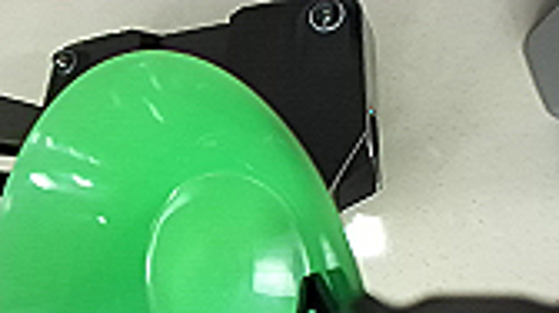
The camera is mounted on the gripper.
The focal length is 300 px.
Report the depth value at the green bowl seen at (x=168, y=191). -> 19.9 cm.
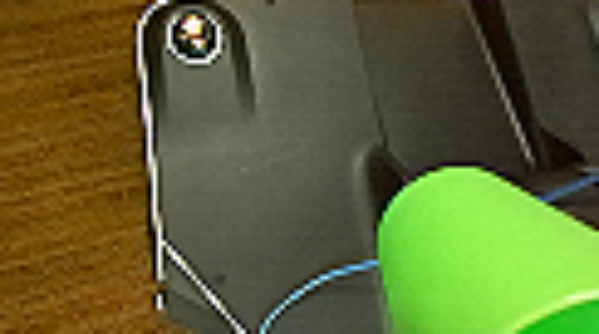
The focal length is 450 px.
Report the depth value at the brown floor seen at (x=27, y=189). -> 69.7 cm.
